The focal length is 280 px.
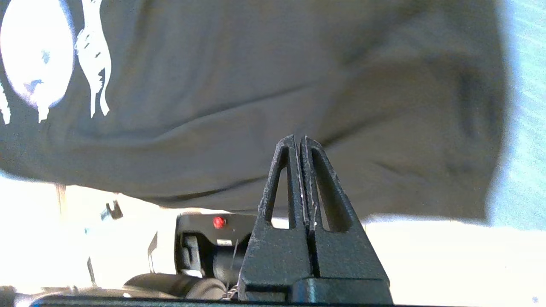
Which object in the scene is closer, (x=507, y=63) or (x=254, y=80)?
(x=507, y=63)

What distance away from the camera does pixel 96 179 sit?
335mm

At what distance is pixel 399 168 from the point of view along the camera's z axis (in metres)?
0.183

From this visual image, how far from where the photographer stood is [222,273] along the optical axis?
68.7 cm

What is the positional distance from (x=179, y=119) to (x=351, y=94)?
0.149 metres

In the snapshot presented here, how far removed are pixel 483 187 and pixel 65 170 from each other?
43.3 cm

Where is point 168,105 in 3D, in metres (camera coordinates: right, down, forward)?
(-0.092, -0.043, 0.244)

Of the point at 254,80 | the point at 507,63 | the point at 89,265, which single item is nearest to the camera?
the point at 507,63

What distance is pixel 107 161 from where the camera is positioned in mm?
306

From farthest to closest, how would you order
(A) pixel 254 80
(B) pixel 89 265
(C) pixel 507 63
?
(B) pixel 89 265
(A) pixel 254 80
(C) pixel 507 63

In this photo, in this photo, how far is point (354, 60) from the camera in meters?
0.170

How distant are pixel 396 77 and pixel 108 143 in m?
0.284

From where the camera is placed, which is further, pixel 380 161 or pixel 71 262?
pixel 71 262

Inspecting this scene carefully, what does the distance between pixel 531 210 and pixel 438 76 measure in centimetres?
10.7

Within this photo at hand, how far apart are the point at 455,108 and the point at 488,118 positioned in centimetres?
1.9

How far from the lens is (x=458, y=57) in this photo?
6.07 inches

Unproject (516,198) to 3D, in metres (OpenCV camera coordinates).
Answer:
(0.154, 0.027, 0.172)

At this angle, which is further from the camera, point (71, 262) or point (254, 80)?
point (71, 262)

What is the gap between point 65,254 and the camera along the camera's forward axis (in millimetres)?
1216

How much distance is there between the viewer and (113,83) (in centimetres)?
27.2

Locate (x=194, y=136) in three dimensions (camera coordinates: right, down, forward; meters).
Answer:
(-0.068, -0.016, 0.240)

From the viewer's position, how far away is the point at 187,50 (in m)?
0.222

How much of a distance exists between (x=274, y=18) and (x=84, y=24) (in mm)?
211
